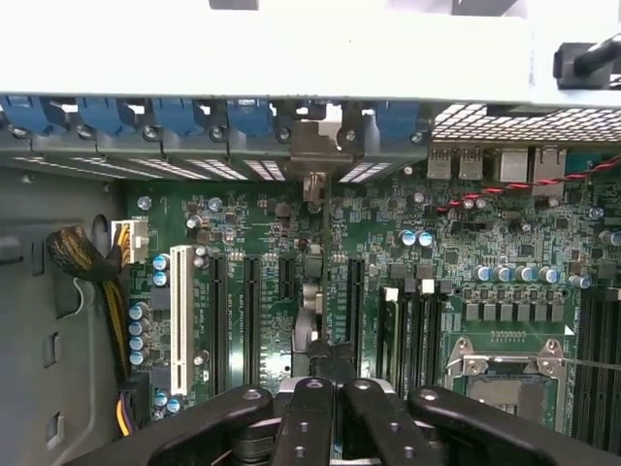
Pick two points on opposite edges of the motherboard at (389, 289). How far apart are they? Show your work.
Real size ≈ 27.7 cm
Endpoints: (131, 280), (592, 297)
Apparent size = sqrt((592 - 131)^2 + (297 - 280)^2) = 461 px
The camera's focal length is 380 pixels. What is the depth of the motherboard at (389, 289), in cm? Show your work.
Distance = focal length * real size / apparent size = 380 * 27.7 / 461 = 22.8 cm
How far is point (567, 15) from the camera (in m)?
0.076
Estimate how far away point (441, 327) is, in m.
0.230
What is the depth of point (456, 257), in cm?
22.9
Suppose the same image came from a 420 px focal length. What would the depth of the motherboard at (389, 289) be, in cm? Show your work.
Distance = focal length * real size / apparent size = 420 * 27.7 / 461 = 25.2 cm
